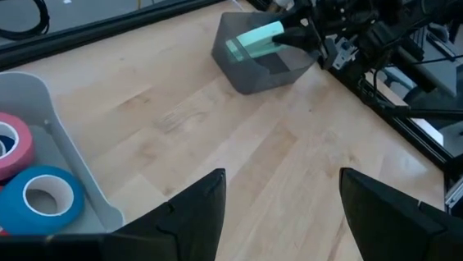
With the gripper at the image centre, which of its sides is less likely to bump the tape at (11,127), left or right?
right
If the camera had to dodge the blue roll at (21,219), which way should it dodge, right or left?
right
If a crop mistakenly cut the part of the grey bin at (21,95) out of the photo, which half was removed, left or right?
left
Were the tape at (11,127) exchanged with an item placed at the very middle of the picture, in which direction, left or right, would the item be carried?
left
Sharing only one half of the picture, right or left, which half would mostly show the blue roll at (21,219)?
left
